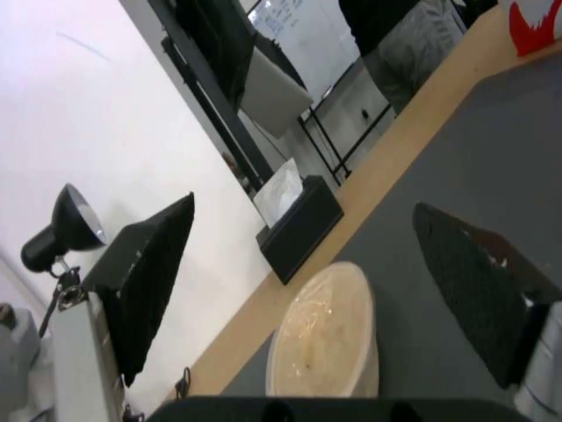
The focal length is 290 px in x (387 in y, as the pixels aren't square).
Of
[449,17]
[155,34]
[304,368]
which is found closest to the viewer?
[304,368]

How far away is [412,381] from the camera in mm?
291

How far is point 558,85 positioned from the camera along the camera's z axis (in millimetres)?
415

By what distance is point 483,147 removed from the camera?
1.485 feet

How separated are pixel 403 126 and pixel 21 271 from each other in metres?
1.02

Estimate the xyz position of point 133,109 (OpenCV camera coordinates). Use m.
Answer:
(-0.381, -0.202, 0.729)

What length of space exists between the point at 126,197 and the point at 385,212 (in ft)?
2.09

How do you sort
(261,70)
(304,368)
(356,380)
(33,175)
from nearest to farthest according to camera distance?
(356,380), (304,368), (33,175), (261,70)

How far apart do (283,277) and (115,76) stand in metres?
0.57

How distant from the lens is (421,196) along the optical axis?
48.7 cm

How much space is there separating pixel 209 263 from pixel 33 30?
598 mm

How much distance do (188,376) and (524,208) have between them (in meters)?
0.73

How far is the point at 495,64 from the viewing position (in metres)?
0.61

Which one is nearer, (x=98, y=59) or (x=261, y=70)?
(x=98, y=59)

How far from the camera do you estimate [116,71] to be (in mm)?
714

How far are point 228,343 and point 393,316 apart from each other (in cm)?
45.3

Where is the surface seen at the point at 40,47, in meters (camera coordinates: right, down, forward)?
(-0.581, -0.300, 0.678)

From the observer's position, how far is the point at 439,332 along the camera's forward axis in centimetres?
30.3

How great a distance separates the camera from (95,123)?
2.339 feet

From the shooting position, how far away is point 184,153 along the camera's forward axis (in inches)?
29.95

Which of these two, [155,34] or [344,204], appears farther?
[155,34]

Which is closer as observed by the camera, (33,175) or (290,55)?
(33,175)

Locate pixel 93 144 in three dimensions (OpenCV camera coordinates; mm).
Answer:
(-476, -131, 715)
